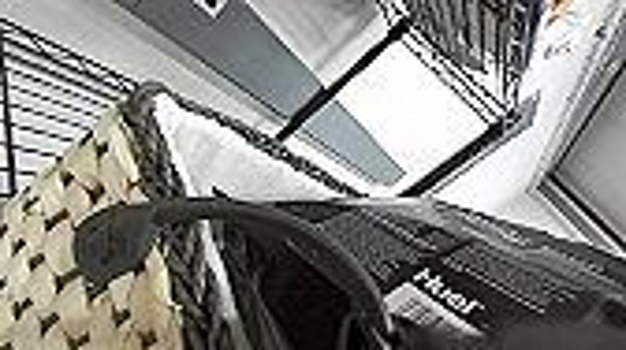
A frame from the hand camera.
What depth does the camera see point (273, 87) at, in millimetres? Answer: 751
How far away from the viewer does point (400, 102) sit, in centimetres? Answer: 108.0
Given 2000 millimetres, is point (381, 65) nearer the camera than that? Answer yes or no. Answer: yes
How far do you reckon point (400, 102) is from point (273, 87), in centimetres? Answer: 50.2
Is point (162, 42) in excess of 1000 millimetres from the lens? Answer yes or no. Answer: no
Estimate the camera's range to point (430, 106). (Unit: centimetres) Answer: 118.4
